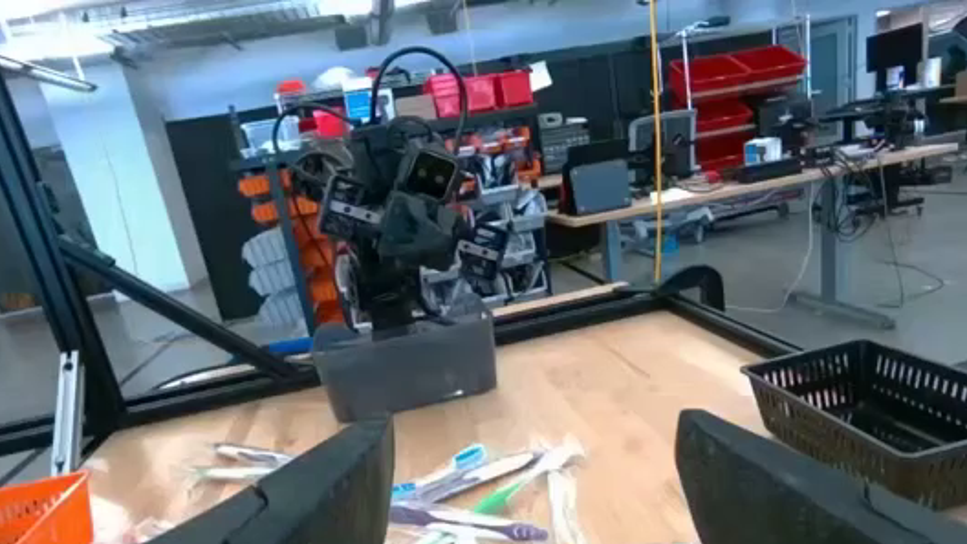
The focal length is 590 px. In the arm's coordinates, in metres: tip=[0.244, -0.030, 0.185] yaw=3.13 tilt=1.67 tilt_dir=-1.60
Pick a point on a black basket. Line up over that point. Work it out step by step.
Black basket: pixel (896, 418)
Going straight down, the gripper lands: below the picture
Gap right in the picture ≈ 0.275 m
Gap up in the picture ≈ 0.299 m
Picture right, in the arm's axes = (cos(yaw), sin(yaw)) = (cos(3.13), sin(3.13)) = (-1.000, 0.012)
Picture up, in the arm's axes = (-sin(yaw), cos(yaw)) = (-0.012, -1.000)
Move = gap right × picture right + gap up × picture up = 0.275 × (-1.000, 0.012) + 0.299 × (-0.012, -1.000) = (-0.279, -0.296) m
New position = tip + move = (0.244, -0.030) + (-0.279, -0.296) = (-0.035, -0.326) m
Distance to move = √((-0.279)² + (-0.296)²) = 0.407 m
Lined up before the move (within 0.02 m)? 0.407 ≥ 0.02, so no
